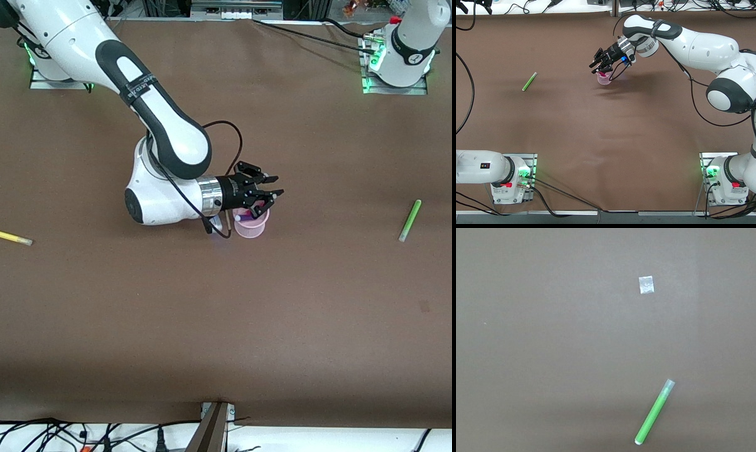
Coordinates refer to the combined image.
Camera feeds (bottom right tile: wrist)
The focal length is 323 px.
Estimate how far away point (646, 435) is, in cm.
58.6
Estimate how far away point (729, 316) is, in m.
0.57
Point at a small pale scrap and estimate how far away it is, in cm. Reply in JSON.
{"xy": [646, 284], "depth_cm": 56.8}
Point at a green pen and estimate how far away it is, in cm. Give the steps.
Location: (655, 411)
Edges: (637, 444), (671, 380)
Size in the image = √((671 - 637)² + (444 - 380)²) = 72 px
Physical size ≈ 13.0 cm
Depth = focal length × physical size / size in the image = 323 × 13.0 / 72 = 58.3 cm
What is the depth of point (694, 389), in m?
0.58
